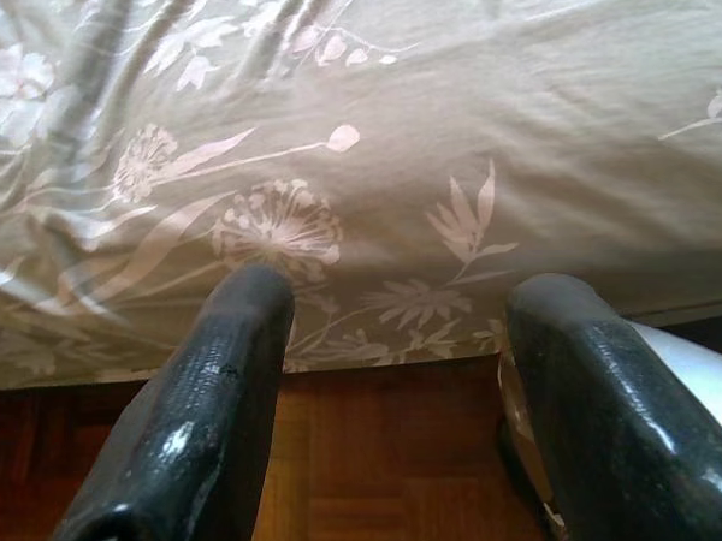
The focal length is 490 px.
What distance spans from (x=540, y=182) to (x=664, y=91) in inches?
3.46

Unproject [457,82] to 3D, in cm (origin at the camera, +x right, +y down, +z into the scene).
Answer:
(6.2, -12.2, 31.3)

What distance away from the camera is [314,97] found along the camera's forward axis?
33.2 cm

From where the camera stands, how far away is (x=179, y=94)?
356 millimetres

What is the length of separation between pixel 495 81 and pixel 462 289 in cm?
14.1

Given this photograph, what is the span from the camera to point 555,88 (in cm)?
29.7

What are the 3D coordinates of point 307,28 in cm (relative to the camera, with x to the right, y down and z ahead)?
(-4.0, -17.7, 35.3)

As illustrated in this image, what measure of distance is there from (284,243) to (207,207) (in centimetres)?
5.8

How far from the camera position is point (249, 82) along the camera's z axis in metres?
0.348

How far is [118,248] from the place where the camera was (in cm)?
33.8

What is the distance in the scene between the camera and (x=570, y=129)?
0.290 meters

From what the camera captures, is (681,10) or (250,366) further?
(681,10)

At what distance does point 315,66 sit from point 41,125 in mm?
214

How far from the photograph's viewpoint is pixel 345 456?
0.680 meters

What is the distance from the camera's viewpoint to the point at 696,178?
0.277 meters

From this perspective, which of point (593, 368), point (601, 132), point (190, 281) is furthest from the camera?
point (190, 281)

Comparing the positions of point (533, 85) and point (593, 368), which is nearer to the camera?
point (593, 368)
